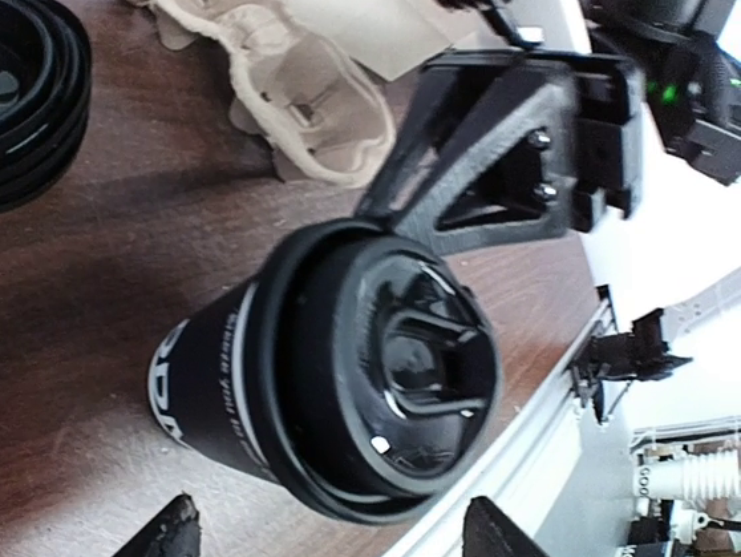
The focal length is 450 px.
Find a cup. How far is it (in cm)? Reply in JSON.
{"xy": [337, 379], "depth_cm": 9.2}
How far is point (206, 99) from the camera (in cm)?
24.0
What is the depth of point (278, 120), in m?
0.211
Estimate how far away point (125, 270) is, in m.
0.190
